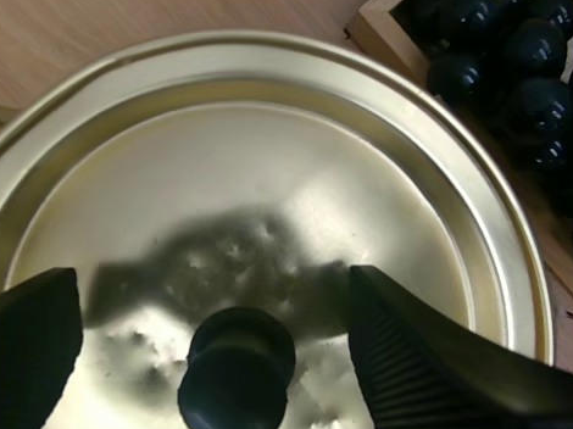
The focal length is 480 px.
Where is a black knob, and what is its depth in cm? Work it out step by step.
Location: (233, 377)
Endpoints: (187, 365), (287, 392)
Size in the image = sqrt((287 - 187)^2 + (392 - 365)^2) = 104 px
Real size: about 2.3 cm
Depth = focal length * real size / size in the image = 480 * 2.3 / 104 = 10.6 cm
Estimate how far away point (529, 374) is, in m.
0.062
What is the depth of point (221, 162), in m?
0.131
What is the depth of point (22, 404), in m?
0.090
